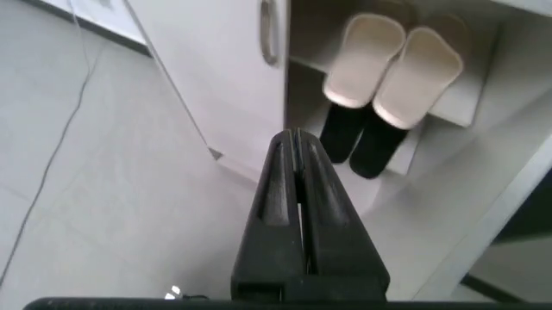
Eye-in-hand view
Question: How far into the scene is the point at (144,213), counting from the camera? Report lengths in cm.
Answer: 101 cm.

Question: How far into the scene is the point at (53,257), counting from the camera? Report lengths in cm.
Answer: 101 cm.

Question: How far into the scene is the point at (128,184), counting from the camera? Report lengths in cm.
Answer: 105 cm.

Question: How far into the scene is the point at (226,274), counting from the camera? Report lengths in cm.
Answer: 93 cm.

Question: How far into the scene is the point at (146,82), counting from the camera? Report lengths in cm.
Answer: 117 cm.

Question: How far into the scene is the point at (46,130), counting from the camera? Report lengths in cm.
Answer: 117 cm.

